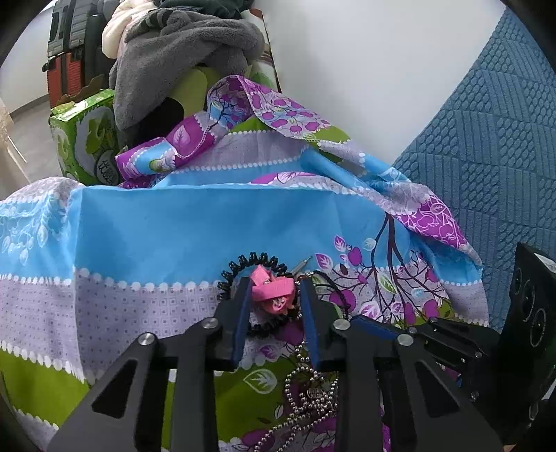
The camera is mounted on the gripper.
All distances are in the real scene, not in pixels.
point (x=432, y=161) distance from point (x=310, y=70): 38.1 centimetres.
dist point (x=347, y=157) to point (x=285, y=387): 25.8 centimetres.
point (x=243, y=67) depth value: 31.4 centimetres.
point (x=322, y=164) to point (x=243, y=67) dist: 25.0 centimetres.
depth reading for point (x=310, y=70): 40.9 centimetres.
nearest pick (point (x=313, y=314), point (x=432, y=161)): Point (x=313, y=314).
